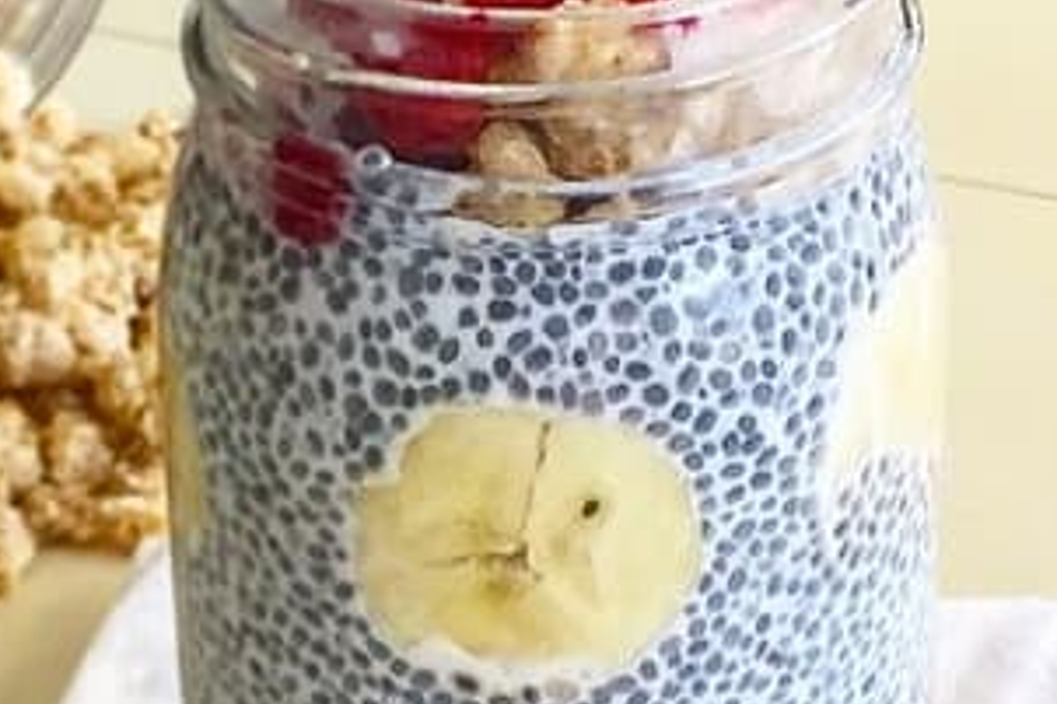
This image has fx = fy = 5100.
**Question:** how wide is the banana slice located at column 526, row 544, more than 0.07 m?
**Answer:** No

